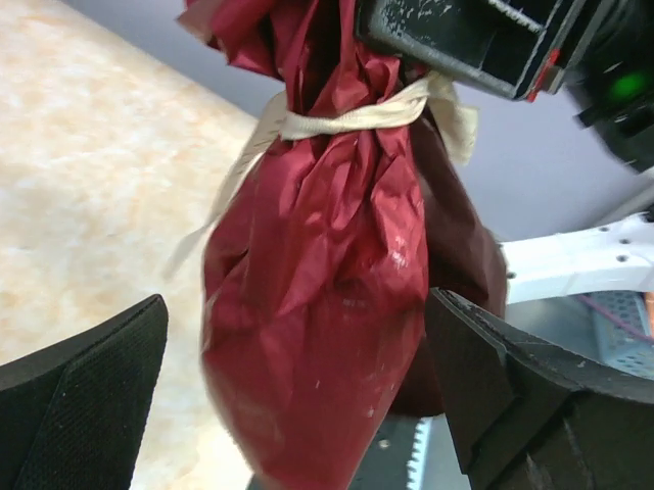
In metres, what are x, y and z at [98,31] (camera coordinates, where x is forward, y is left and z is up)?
(0.648, 0.349, 0.327)

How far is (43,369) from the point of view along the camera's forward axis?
8.0 cm

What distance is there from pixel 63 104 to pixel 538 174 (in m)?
0.681

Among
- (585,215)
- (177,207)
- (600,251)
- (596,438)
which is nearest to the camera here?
(596,438)

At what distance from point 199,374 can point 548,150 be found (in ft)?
1.877

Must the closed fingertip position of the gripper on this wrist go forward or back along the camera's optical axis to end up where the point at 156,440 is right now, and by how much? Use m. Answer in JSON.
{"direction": "forward", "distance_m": 0.234}

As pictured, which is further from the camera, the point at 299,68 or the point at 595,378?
the point at 299,68

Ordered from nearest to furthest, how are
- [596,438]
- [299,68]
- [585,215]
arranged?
[596,438] < [299,68] < [585,215]

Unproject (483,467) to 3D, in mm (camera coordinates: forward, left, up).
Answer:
(108, -37, -53)

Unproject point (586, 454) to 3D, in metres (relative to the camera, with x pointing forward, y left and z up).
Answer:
(0.071, -0.040, -0.033)

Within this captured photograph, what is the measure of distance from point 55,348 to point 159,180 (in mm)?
487

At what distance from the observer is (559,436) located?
0.256 ft

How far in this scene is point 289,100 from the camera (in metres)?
0.130

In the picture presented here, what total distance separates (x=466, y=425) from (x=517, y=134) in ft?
2.073

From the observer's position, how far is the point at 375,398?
164mm

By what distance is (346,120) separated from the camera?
133mm

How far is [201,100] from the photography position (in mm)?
662

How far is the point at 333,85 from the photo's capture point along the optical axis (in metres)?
0.125

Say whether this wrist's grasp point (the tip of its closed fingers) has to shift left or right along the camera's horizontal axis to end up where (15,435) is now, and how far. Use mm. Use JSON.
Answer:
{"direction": "left", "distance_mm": 39}

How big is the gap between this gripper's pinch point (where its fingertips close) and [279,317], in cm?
1.0

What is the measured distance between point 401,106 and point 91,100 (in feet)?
1.840

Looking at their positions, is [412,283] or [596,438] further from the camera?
[412,283]

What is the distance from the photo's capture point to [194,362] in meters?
0.436

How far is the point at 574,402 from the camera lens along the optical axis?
0.241 ft

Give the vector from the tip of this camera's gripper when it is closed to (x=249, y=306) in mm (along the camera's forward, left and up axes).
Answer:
(6, 19, -3)

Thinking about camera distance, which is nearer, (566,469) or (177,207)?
(566,469)

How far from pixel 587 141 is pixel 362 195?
61.6 centimetres
